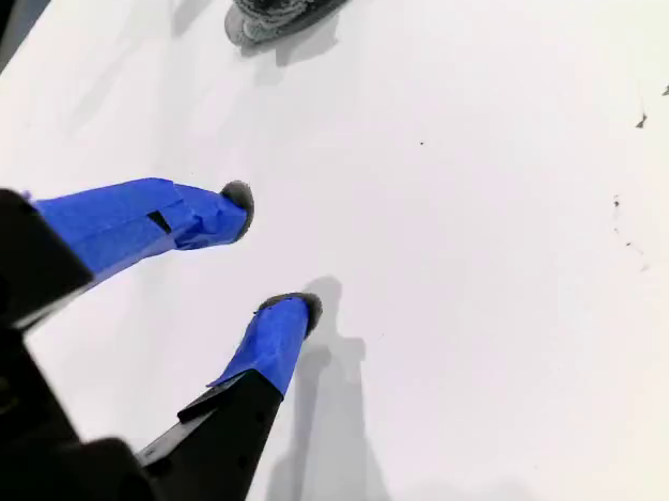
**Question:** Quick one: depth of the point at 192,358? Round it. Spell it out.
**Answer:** Eighteen centimetres.

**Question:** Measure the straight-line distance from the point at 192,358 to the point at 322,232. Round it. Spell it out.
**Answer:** Seven centimetres.

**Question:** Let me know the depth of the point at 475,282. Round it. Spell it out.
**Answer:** Thirteen centimetres.

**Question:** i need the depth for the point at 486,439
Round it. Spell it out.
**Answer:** Eleven centimetres.

